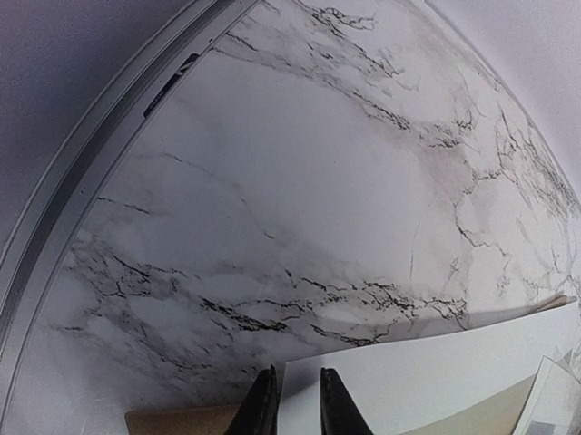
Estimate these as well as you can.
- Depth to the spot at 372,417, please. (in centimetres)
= 11.0
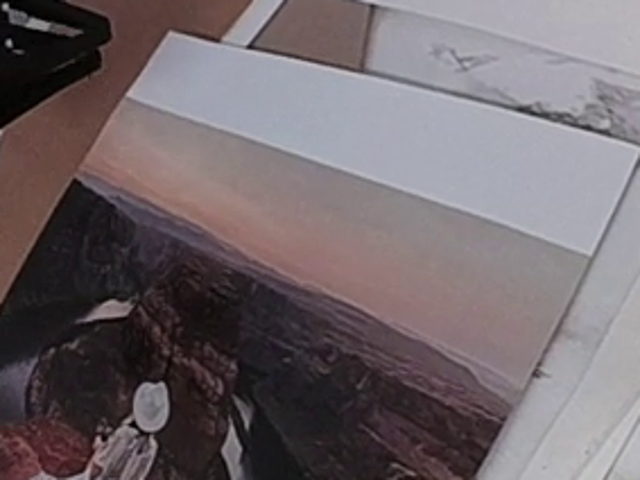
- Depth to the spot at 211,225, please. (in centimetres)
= 37.3
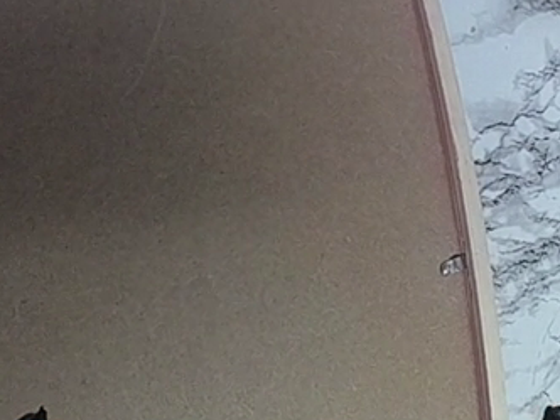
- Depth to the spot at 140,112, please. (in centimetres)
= 24.9
